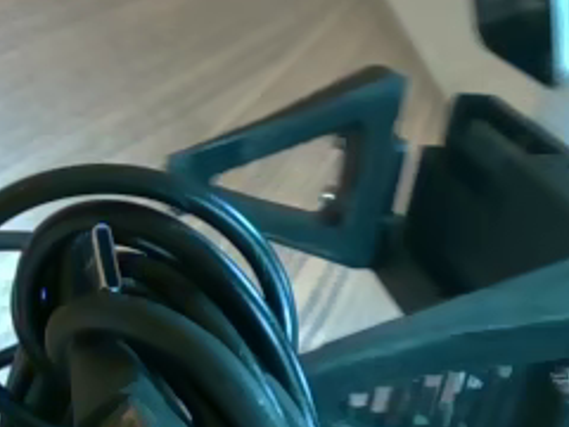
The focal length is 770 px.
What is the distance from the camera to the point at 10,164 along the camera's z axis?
36.5 centimetres

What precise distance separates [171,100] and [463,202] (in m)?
0.29

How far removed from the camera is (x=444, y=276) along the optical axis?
0.746ft

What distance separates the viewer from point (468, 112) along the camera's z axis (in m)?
0.23

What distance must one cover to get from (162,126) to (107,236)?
0.37m

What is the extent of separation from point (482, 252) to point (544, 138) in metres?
0.04

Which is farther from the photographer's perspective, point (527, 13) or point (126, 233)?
point (527, 13)

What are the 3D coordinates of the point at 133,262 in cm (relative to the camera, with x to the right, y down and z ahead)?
(-1.9, 0.6, 9.8)

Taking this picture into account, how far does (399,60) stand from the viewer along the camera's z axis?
789 millimetres

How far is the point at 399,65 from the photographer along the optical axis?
2.579 feet

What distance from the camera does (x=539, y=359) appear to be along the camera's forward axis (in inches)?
5.61

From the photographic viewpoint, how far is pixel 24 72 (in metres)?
0.40

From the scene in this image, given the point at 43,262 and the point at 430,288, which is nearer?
the point at 43,262

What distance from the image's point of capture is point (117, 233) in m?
0.10

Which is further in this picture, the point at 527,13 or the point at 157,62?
the point at 157,62

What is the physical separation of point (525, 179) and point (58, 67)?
11.51 inches

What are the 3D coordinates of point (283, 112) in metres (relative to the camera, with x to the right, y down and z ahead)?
(0.000, -0.029, 0.232)

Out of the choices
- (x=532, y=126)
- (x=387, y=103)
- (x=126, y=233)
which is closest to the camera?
(x=126, y=233)

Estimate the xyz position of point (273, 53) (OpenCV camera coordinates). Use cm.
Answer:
(-0.7, -11.9, 59.5)

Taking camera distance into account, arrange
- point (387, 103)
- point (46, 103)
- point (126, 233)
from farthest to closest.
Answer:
point (46, 103) → point (387, 103) → point (126, 233)

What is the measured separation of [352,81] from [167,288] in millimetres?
156

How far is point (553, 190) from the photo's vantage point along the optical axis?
0.592 ft

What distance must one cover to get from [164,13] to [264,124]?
304mm
